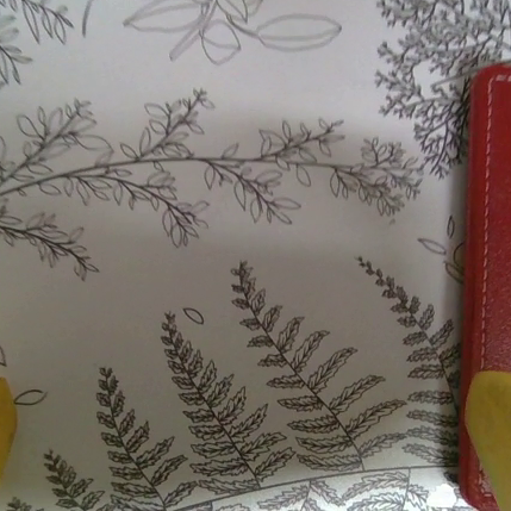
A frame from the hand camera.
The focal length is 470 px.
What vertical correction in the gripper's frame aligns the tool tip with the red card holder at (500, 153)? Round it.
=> 0.04 m up.
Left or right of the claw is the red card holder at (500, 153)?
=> Right.
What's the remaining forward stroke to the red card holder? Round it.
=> 0.04 m.
